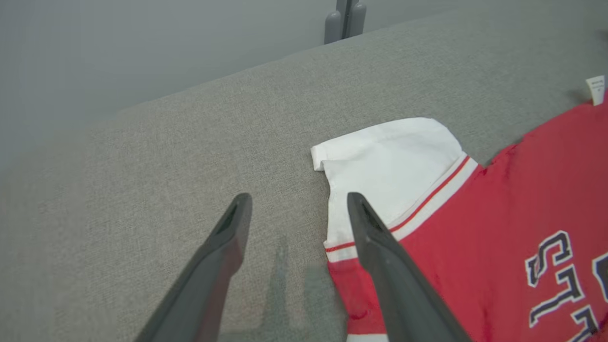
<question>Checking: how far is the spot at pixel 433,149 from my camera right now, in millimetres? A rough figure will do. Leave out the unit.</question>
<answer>223</answer>
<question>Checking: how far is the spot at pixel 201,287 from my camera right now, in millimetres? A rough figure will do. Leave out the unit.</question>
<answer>64</answer>
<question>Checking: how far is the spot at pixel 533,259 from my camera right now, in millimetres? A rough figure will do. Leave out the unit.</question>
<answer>187</answer>
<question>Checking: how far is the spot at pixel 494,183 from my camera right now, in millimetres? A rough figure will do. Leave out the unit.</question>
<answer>212</answer>
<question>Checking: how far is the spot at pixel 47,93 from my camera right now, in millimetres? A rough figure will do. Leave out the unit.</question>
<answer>431</answer>
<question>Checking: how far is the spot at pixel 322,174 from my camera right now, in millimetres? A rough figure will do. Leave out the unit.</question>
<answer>230</answer>
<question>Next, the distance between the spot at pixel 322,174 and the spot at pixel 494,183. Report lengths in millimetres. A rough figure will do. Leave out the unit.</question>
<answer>154</answer>
